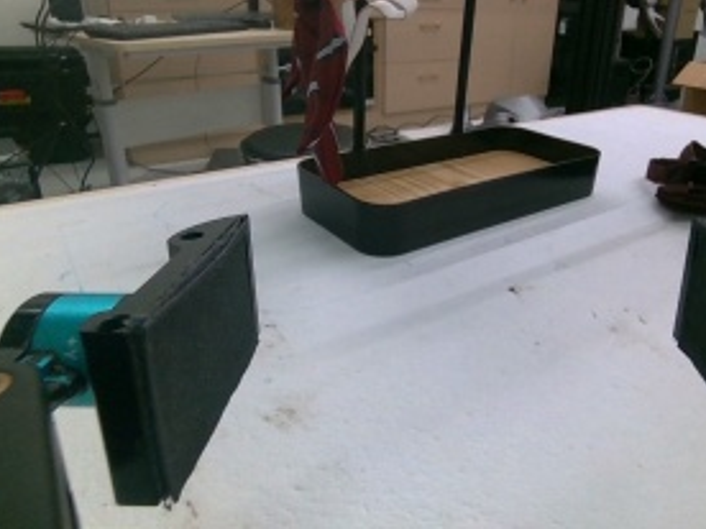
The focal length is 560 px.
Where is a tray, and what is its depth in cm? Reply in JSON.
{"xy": [497, 190], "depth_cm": 32.5}
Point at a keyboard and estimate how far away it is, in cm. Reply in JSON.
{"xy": [190, 26], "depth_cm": 146.8}
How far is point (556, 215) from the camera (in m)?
0.354
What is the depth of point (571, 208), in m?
0.368
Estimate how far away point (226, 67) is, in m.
2.254
